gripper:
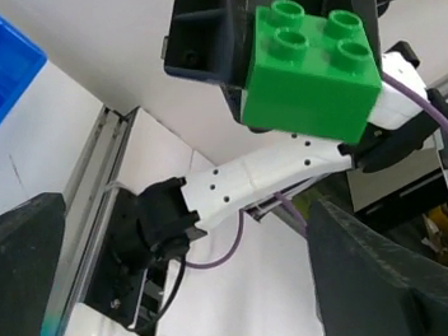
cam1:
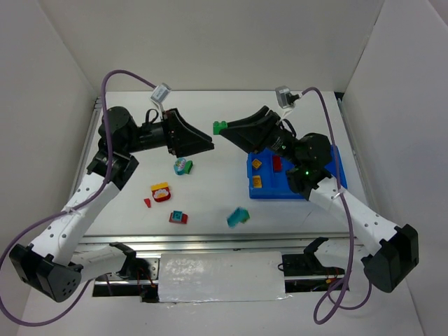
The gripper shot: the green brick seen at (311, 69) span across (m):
0.033
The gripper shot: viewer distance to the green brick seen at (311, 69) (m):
0.122
